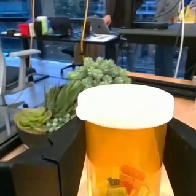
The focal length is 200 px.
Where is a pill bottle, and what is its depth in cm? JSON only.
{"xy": [125, 135], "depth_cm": 7.8}
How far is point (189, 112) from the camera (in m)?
0.515
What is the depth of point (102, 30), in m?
2.294
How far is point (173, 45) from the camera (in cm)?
92.8
